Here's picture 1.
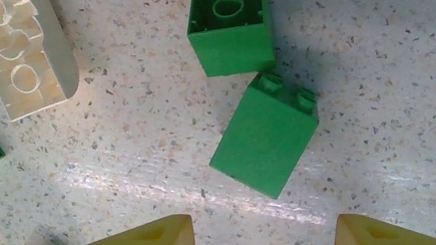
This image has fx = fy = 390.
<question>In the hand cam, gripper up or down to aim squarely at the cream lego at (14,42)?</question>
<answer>up</answer>
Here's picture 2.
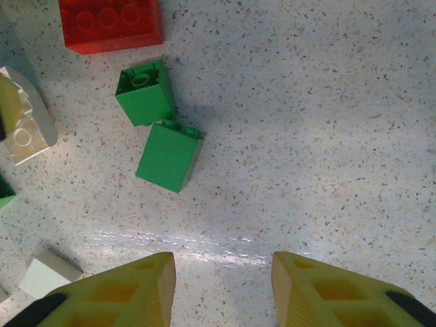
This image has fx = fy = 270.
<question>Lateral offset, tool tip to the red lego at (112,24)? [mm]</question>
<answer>73 mm left</answer>
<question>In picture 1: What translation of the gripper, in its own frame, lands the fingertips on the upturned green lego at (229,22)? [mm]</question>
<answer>13 mm left, 26 mm up, 86 mm forward</answer>
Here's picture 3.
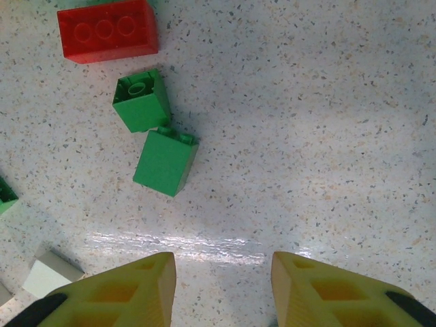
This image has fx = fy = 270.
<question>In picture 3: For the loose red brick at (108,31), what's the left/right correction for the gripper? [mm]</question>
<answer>79 mm left</answer>
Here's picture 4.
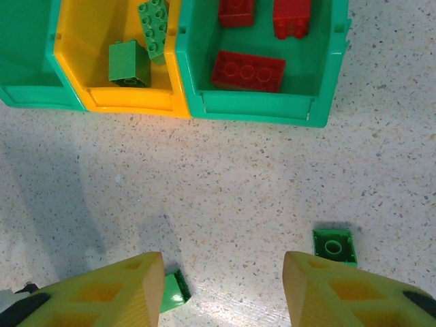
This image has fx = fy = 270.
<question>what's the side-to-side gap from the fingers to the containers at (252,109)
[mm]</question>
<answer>26 mm right</answer>
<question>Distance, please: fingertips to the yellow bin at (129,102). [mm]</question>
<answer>216 mm</answer>
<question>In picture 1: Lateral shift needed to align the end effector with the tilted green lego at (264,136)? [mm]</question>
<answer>1 mm right</answer>
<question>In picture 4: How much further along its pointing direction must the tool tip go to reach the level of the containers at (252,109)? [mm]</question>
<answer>158 mm</answer>
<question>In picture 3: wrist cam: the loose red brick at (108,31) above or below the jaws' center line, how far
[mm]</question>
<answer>75 mm up</answer>
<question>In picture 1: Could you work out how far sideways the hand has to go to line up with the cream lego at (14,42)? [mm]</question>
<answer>110 mm left</answer>
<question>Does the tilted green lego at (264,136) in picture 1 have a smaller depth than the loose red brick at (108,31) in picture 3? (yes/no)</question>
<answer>yes</answer>
